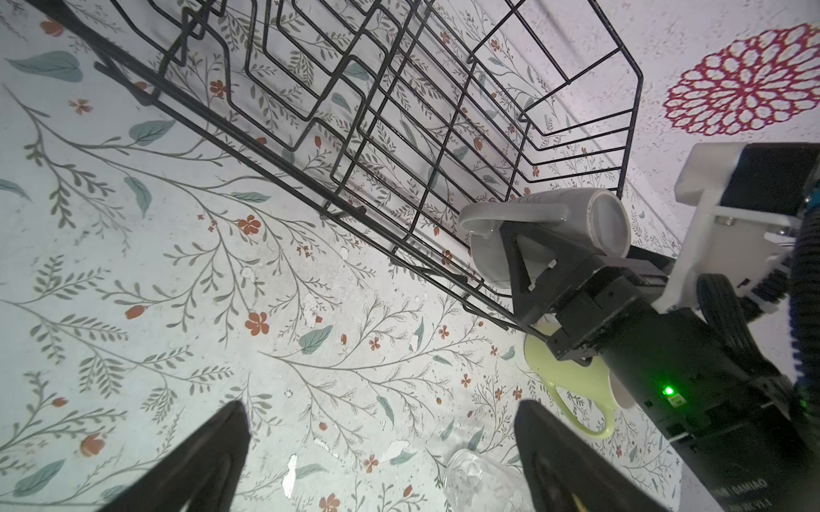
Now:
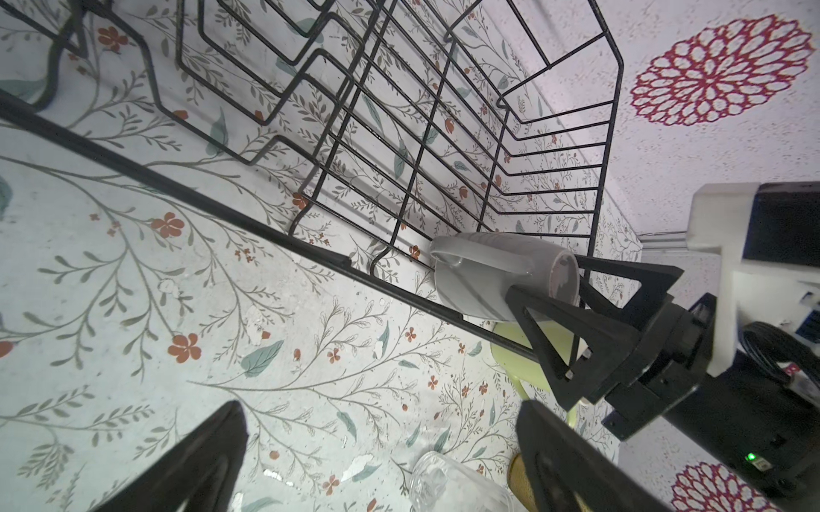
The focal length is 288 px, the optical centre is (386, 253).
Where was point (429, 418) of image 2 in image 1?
[463, 415]
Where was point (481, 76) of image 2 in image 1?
[508, 99]
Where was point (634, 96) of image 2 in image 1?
[668, 109]
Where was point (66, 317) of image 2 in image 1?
[178, 291]
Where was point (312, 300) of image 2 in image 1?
[357, 292]
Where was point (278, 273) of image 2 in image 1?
[330, 268]
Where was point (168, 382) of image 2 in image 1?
[244, 350]
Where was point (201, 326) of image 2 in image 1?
[269, 307]
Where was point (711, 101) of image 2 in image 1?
[753, 109]
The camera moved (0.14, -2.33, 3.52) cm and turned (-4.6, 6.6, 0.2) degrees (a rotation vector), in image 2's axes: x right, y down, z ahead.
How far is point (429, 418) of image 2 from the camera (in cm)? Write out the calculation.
In image 1: (463, 415)
Lens distortion: small, but non-square pixels can throw off triangulation
Depth ≈ 31.5 cm
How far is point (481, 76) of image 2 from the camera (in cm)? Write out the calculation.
In image 1: (508, 99)
Lens distortion: small, but non-square pixels can throw off triangulation
Depth ≈ 37.3 cm
